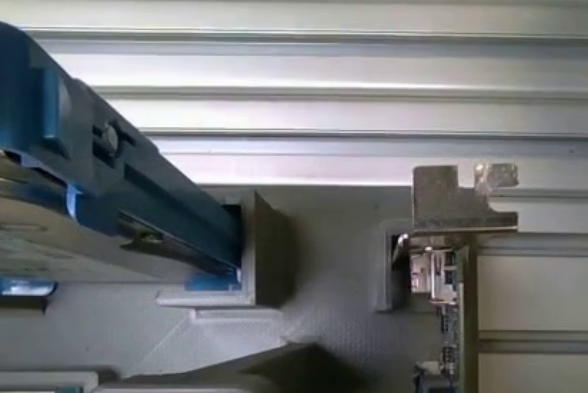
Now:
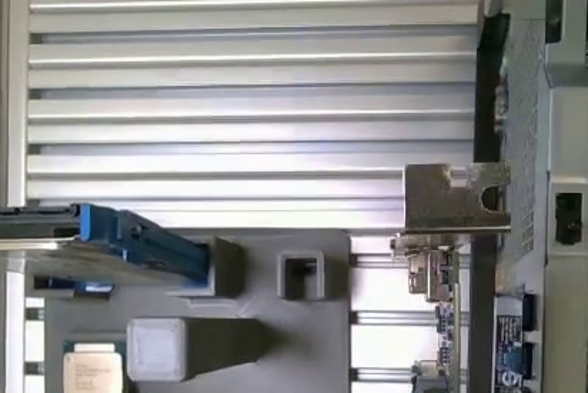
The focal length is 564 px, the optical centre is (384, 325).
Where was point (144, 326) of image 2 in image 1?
out of view
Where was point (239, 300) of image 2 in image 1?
[287, 311]
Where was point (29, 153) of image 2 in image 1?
out of view
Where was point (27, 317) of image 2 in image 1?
out of view
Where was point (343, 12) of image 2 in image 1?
out of view
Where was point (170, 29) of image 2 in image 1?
out of view
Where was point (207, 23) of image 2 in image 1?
out of view
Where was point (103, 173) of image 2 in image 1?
hidden
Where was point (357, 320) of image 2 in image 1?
[490, 347]
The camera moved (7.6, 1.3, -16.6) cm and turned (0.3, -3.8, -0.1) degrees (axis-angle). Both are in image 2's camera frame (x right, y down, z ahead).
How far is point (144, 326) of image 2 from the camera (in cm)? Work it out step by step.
Match in image 1: out of view, so can't triangulate
Depth ≈ 24.8 cm
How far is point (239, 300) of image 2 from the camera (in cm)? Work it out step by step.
Match in image 1: (287, 311)
Lens distortion: small
Corrected for the turn = (287, 311) rotated by (-0.3, 3.8, 0.1) degrees = (325, 314)
Disparity in x = 325 - 239 = 86 px
Pixels from centre = 325 - 384 = -59 px
Depth = (focal length · move right - pixels from centre · move ahead) / disparity = (564 · 7.6 - (-59) · (-16.6)) / 86 = (4286.4 - 979.4) / 86 = 3307 / 86 = 38.5 cm
